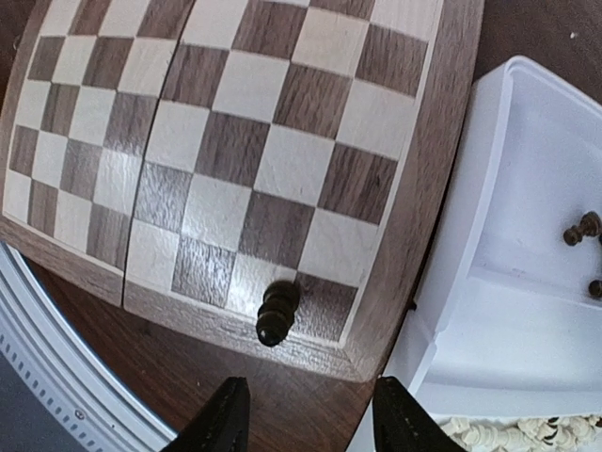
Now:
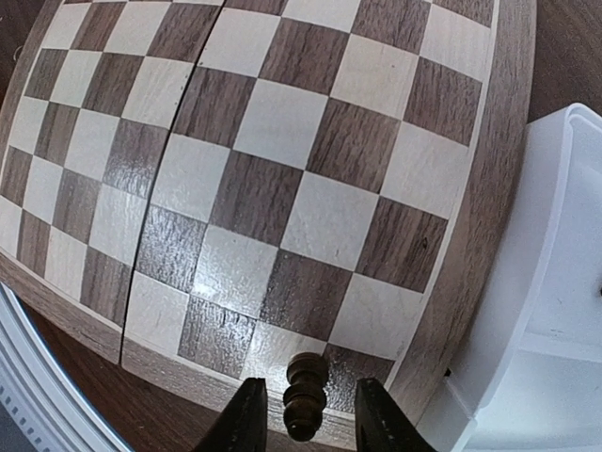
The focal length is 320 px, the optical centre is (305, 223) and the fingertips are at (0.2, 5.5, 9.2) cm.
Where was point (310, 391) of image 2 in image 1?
[279, 306]
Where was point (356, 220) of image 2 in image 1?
[315, 163]
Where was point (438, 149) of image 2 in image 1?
[387, 101]
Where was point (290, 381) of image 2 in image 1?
[264, 303]
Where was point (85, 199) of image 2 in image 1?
[88, 162]
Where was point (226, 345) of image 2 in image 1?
[211, 277]
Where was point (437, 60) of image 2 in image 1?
[386, 25]
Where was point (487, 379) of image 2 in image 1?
[442, 304]
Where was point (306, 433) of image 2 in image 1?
[273, 338]
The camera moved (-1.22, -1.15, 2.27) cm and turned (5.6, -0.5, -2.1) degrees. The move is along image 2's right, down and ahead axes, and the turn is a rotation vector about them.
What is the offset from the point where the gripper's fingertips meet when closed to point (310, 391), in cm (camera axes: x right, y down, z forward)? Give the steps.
Same point in image 1: (279, 306)
Lens distortion: too large to triangulate
Depth ≈ 9.5 cm
Right of the camera ≈ 0.2 cm
Down from the camera ≈ 5.5 cm
From the fingertips = (right, down, depth) − fingertips = (0.2, 5.5, 9.5) − (0.2, 5.5, 9.2) = (0.0, 0.0, 0.3) cm
Between the fingers? yes
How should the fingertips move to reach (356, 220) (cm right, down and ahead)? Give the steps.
Same point in image 1: (315, 163)
Lens distortion: small
Corrected for the turn = (315, 163) rotated by (-5.6, 0.5, 2.1) degrees = (319, 195)
Shift in x = 319 − 356 = -37 px
Pixels from centre = 319 − 305 = 14 px
Depth = (focal length × move right − pixels from centre × move ahead) / shift = (320 × (-1.22) − 14 × 2.27) / (-37) = (-390.4 − 31.78) / (-37) = -422.18 / (-37) = 11.4 cm
Right of the camera = (x − centre x) × depth / focal length = (356 − 305) × 11.4 / 320 = 1.8 cm
Down from the camera = (y − centre y) × depth / focal length = (220 − 223) × 11.4 / 320 = -0.1 cm
From the fingertips = (right, down, depth) − fingertips = (1.8, -0.1, 11.4) − (0.2, 5.5, 9.2) = (1.6, -5.6, 2.2) cm
Between the fingers? no
